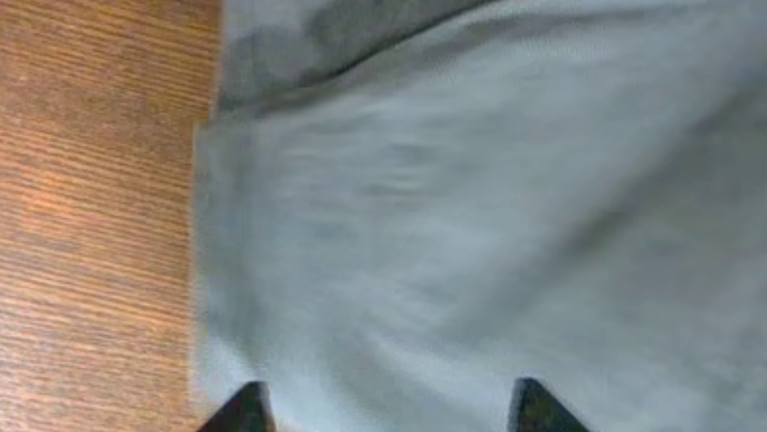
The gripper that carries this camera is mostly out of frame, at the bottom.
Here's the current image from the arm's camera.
Distance from the jaw tips to the shorts at (590, 172) along the approach axis in cm?
12.8 cm
Relative to the gripper, how far over to the left or right is the shorts at (590, 172) in cm?
6.7 cm to the right
